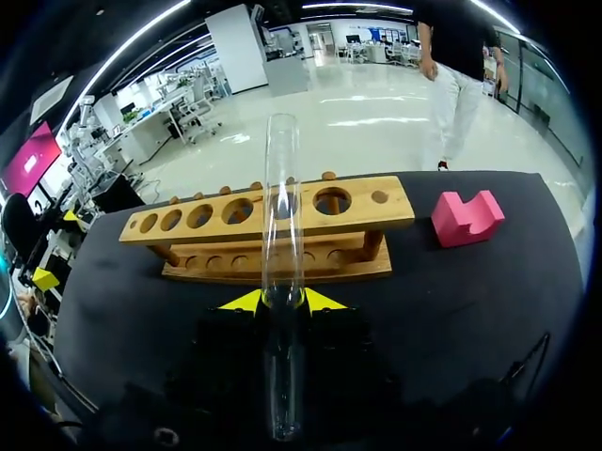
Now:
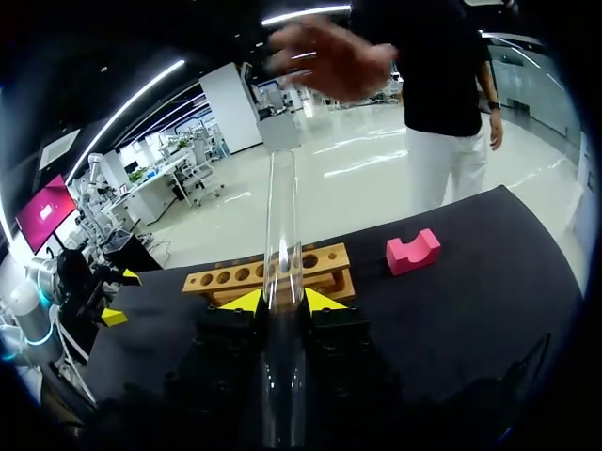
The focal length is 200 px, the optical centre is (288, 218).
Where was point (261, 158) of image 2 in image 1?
[265, 99]
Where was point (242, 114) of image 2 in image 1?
[248, 55]
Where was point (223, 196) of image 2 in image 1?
[220, 135]
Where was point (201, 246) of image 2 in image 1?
[191, 185]
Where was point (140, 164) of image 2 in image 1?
[137, 105]
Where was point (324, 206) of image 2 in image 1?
[327, 153]
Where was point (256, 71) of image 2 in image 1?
[268, 16]
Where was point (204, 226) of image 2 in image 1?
[196, 165]
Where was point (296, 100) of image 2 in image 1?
[308, 48]
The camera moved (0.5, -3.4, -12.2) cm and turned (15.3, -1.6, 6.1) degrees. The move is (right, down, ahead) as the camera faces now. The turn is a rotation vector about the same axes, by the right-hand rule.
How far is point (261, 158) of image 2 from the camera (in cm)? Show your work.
In image 1: (265, 99)
Lens distortion: too large to triangulate
Depth ≈ 382.8 cm
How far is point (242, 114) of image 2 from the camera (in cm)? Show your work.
In image 1: (248, 55)
Lens distortion: too large to triangulate
Depth ≈ 425.9 cm
